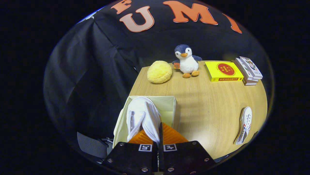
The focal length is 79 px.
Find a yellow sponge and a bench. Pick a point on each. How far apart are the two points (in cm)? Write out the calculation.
Yellow sponge: at (160, 71), depth ~ 44.0 cm
Bench: at (208, 106), depth ~ 32.3 cm
Gap across the image ~ 31.3 cm
Depth gap = 44.0 - 32.3 = 11.7 cm
Total distance = sqrt(gap across the image**2 + depth gap**2) = sqrt(31.3**2 + 11.7**2) = 33.4 cm
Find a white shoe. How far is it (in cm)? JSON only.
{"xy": [143, 116], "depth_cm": 12.1}
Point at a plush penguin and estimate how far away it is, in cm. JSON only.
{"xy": [187, 60], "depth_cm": 40.9}
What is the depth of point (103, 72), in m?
0.69
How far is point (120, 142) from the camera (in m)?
0.06
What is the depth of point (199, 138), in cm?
25.0
